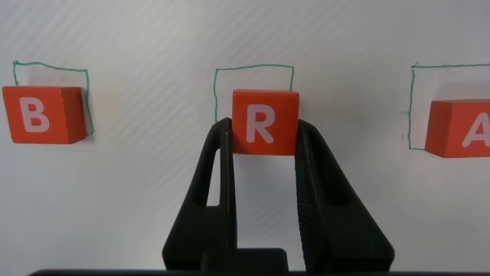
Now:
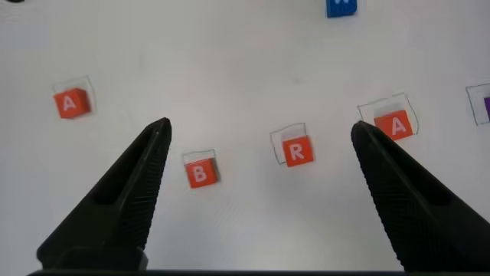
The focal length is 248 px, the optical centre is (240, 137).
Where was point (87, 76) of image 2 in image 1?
out of view
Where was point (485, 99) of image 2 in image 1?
out of view
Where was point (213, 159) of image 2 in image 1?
[85, 91]
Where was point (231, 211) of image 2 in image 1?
[105, 200]
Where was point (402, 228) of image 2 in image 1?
on the gripper
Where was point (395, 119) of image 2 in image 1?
[482, 117]
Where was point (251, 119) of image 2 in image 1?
[182, 27]
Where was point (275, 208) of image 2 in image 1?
hidden
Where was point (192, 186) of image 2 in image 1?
[16, 139]
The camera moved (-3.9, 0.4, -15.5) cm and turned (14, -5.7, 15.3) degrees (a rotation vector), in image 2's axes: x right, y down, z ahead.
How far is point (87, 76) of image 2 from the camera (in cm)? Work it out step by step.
Match in image 1: out of view, so can't triangulate
Depth by eye ≈ 30.9 cm
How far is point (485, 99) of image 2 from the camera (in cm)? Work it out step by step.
Match in image 1: out of view, so can't triangulate
Depth by eye ≈ 27.5 cm
